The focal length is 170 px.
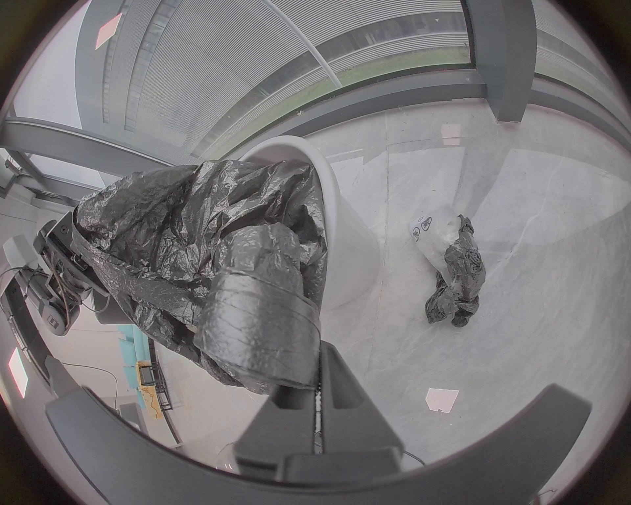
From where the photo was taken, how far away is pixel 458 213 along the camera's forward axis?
24.7 cm

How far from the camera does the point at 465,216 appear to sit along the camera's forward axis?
0.24m

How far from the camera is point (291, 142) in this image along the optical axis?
13.9cm
